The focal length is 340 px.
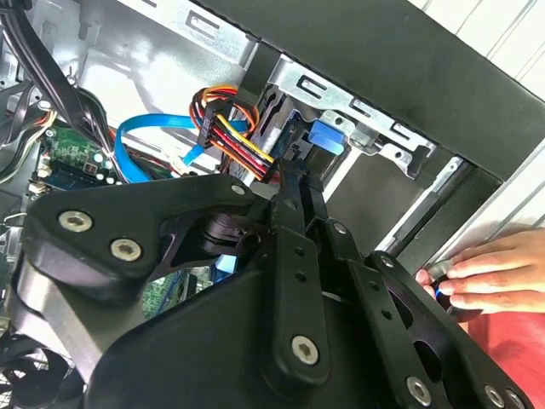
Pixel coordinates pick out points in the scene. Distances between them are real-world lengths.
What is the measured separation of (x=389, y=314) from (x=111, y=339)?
0.063 meters

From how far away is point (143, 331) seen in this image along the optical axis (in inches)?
2.40

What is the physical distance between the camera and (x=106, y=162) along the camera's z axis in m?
0.299

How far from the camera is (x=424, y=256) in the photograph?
0.590 ft

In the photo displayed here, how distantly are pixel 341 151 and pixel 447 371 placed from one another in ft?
0.335

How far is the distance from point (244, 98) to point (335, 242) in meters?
0.068

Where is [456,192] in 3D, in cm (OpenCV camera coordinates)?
(8.9, -0.5, 16.1)

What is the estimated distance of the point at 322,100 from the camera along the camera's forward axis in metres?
0.139

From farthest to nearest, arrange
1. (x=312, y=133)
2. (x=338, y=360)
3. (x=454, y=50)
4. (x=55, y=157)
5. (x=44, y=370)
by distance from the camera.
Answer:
(x=44, y=370) → (x=55, y=157) → (x=312, y=133) → (x=454, y=50) → (x=338, y=360)

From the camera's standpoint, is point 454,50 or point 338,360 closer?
point 338,360

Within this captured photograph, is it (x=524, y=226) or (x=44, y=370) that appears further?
(x=524, y=226)

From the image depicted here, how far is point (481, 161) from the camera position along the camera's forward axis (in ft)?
0.501

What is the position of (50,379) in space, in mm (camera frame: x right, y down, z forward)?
(-219, 176, 332)

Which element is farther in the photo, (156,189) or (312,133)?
(312,133)

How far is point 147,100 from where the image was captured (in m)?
0.299

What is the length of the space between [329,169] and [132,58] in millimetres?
207

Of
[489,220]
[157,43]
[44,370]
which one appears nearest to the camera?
[157,43]

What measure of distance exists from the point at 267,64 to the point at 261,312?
3.76 inches

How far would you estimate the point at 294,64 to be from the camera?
131mm

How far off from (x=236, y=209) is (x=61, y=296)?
0.177 feet

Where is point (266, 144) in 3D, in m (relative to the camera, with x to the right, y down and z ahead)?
(-0.002, -0.029, 0.171)

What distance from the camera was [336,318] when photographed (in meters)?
0.085

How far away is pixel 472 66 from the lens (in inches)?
5.17
